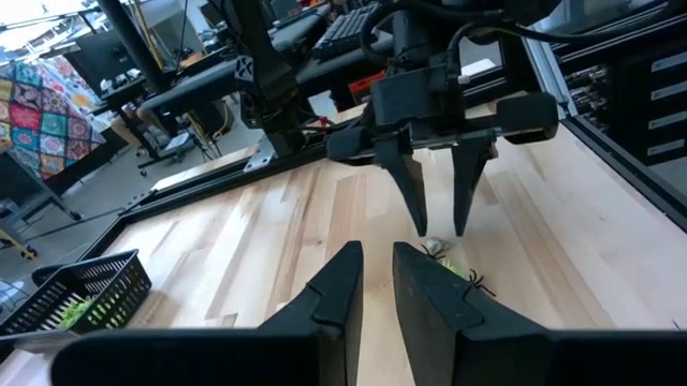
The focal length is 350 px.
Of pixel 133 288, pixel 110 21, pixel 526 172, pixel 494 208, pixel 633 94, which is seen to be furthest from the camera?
pixel 110 21

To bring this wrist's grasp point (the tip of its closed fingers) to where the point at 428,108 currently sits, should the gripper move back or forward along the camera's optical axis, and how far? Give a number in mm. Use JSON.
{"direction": "forward", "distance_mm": 124}

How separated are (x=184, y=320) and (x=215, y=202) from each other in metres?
0.258

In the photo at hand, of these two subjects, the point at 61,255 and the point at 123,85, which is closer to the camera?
the point at 61,255

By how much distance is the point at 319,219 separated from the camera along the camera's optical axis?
41.8 centimetres

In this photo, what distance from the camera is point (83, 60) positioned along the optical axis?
344.8 cm

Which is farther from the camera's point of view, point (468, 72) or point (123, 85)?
point (123, 85)

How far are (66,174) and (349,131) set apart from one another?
5.897 meters

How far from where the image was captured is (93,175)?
510.4cm

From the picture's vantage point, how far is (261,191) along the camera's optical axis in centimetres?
54.5

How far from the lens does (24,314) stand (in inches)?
16.61

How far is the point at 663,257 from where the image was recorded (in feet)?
0.730

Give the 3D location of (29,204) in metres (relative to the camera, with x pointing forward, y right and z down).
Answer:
(3.669, -3.379, 0.087)

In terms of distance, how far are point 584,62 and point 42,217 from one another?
5255 mm

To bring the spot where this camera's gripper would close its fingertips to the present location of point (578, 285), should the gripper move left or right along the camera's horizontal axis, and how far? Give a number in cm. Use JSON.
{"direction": "right", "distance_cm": 14.5}

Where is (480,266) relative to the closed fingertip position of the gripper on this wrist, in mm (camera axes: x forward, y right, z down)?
(164, 95, 37)

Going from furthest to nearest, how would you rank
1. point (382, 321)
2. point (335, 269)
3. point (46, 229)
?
point (46, 229), point (382, 321), point (335, 269)

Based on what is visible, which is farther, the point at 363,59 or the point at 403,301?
the point at 363,59

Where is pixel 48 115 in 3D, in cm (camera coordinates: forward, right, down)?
(475.4, -411.4, -111.8)

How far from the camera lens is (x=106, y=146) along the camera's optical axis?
5163mm

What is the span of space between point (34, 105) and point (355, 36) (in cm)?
578.4

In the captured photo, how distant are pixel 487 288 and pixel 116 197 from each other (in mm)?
4369

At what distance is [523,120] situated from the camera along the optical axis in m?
0.242

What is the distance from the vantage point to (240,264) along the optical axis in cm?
40.7

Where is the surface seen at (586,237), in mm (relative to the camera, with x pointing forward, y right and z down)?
(256, 179, 31)

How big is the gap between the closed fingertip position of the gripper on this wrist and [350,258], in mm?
22

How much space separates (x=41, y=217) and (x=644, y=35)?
17.426ft
